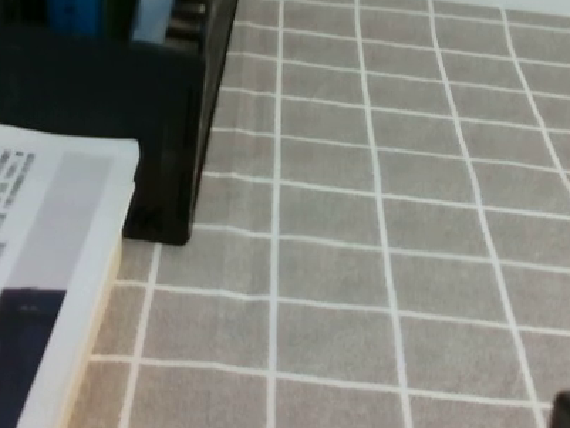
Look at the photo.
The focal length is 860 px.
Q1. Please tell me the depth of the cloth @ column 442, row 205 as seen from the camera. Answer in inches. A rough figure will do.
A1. ~16 in

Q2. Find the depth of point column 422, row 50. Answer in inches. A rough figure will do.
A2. ~21 in

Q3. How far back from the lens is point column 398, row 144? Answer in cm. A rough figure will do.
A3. ~45 cm

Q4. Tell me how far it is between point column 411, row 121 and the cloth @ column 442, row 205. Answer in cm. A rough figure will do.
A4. ~7 cm

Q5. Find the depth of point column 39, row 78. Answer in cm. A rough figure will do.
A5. ~31 cm

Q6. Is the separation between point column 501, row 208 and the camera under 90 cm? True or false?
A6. true

